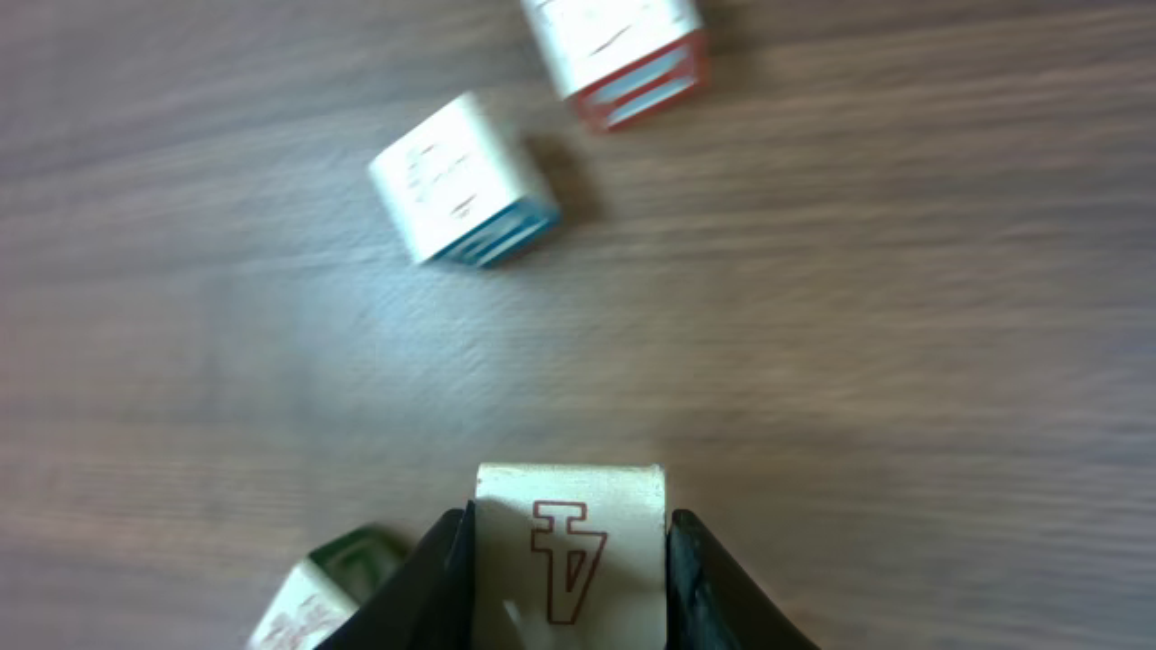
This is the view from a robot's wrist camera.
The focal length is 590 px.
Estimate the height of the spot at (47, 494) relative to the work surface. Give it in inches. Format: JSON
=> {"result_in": 0.0}
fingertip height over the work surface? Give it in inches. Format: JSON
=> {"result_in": 2.5}
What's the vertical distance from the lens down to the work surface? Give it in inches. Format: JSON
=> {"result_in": 6.1}
